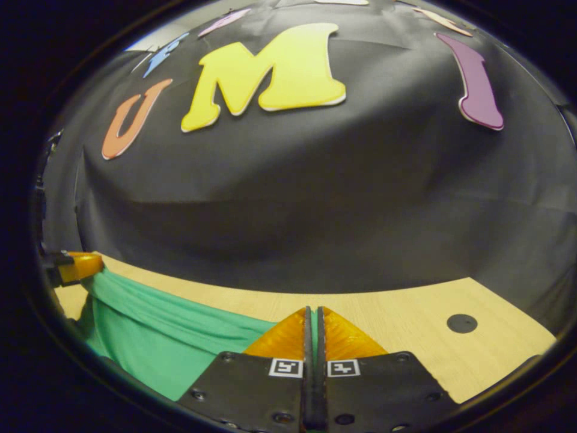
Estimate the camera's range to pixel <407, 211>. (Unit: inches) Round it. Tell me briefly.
In camera coordinates, pixel <407, 211> has a depth of 10 in.
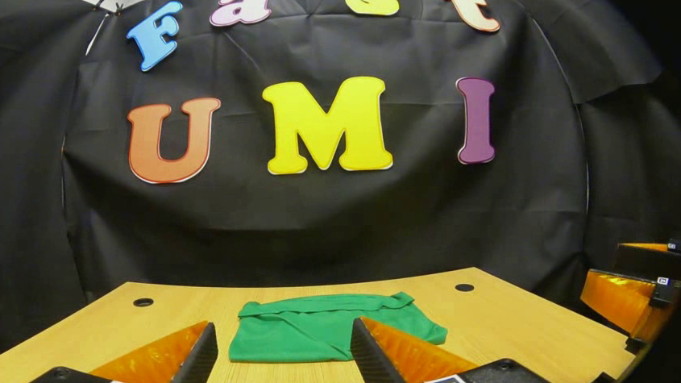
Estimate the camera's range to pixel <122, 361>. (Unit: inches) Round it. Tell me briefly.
In camera coordinates, pixel <122, 361> has a depth of 2 in.
